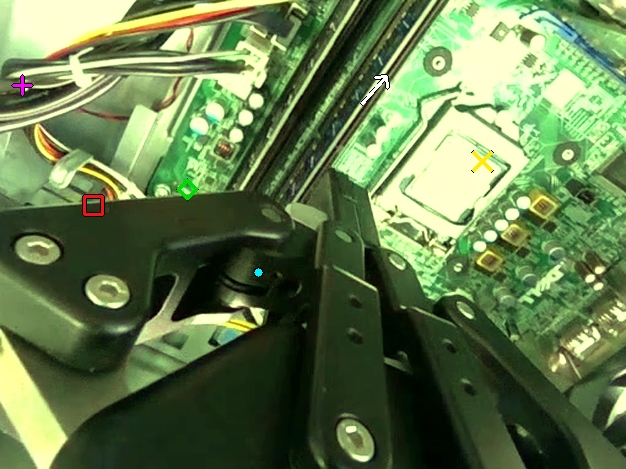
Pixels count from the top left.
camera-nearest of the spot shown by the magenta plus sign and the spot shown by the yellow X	spot shown by the magenta plus sign
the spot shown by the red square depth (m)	0.089
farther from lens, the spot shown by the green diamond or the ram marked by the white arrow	spot shown by the green diamond
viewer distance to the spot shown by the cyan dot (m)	0.113
